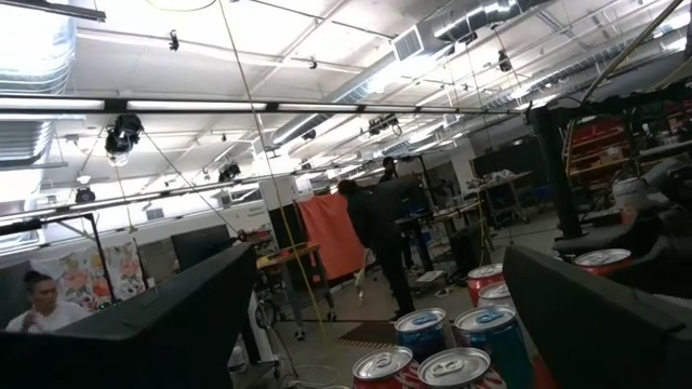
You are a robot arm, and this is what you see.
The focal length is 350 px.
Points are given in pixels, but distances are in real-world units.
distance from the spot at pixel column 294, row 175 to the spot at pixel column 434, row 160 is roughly 210cm
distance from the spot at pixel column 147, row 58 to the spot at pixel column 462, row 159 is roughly 412cm
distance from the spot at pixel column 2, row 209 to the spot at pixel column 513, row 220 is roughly 645cm
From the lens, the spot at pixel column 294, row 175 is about 532cm away.
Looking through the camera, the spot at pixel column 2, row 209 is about 400cm away.
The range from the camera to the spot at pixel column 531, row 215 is 506cm.
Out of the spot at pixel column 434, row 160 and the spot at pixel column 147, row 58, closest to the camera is the spot at pixel column 147, row 58.
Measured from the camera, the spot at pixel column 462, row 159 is 520cm away.
